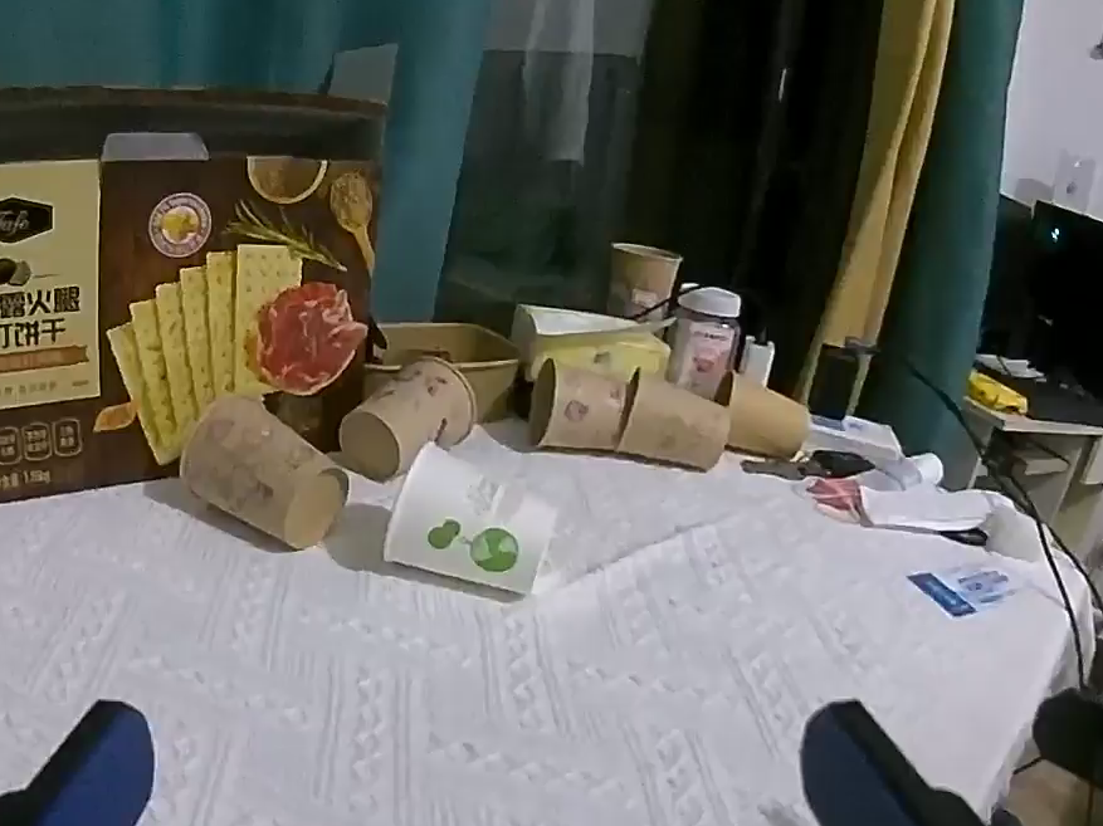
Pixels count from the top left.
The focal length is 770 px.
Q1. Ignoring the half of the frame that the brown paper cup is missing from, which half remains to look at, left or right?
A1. left

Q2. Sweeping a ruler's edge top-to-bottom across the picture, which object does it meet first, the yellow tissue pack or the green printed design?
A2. the yellow tissue pack

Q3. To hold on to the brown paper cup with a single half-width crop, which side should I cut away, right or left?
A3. right

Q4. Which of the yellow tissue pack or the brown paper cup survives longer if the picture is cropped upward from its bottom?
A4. the yellow tissue pack

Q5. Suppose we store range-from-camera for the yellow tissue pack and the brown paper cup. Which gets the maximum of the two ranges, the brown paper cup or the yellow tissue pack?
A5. the yellow tissue pack

